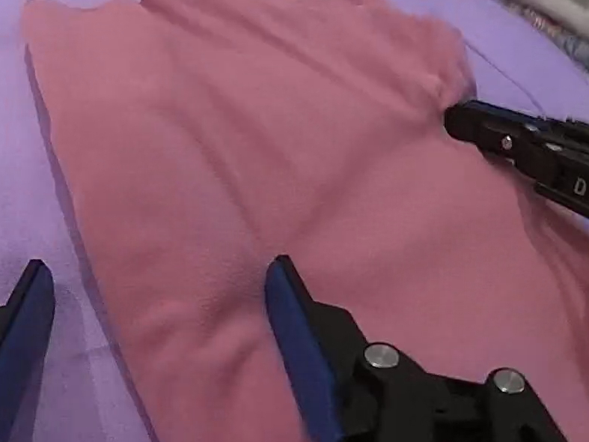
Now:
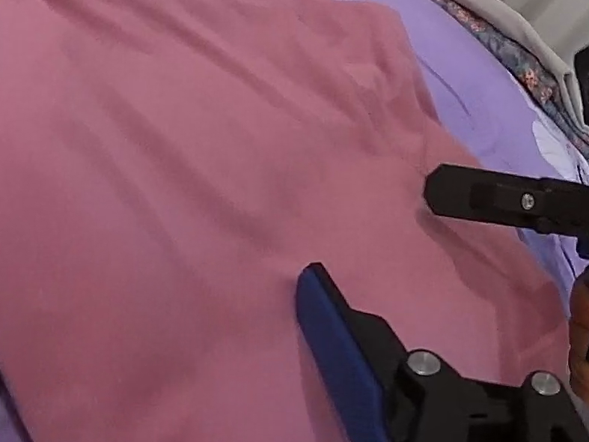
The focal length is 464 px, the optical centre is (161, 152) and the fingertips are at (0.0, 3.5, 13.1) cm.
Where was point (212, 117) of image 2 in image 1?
[294, 103]
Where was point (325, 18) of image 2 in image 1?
[393, 25]
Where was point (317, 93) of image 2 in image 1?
[386, 86]
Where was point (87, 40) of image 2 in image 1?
[186, 41]
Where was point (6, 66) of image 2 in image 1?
[117, 58]
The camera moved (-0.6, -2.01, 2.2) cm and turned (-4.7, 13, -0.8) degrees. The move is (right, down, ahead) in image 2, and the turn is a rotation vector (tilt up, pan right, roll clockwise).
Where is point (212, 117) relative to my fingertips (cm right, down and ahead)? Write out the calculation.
In image 1: (294, 103)
Lens distortion: small
Without the rotation = (294, 103) rotated by (4.7, -13, 0.8) degrees = (187, 68)
Shift in y = 68 - 117 = -49 px
Pixels from centre = 68 - 152 = -84 px
Depth = (focal length * move down - pixels from centre * move ahead) / shift = (464 * (-2.01) - (-84) * 2.2) / (-49) = (-932.64 - (-184.8)) / (-49) = -747.84 / (-49) = 15.3 cm
Right of the camera = (x - centre x) * depth / focal length = (212 - 161) * 15.3 / 464 = 1.7 cm
Down from the camera = (y - centre y) * depth / focal length = (117 - 152) * 15.3 / 464 = -1.2 cm
From the fingertips = (right, down, depth) - fingertips = (1.7, -1.2, 15.3) - (0.0, 3.5, 13.1) = (1.7, -4.7, 2.2) cm
Between the fingers? no
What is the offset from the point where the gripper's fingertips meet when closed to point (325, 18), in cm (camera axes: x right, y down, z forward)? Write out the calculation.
In image 1: (393, 25)
Lens distortion: too large to triangulate
Estimated depth ~ 20.7 cm
Right of the camera ~ 7.9 cm
Down from the camera ~ -6.5 cm
From the fingertips = (right, down, depth) - fingertips = (7.9, -6.5, 20.7) - (0.0, 3.5, 13.1) = (7.9, -10.0, 7.6) cm
Between the fingers? no
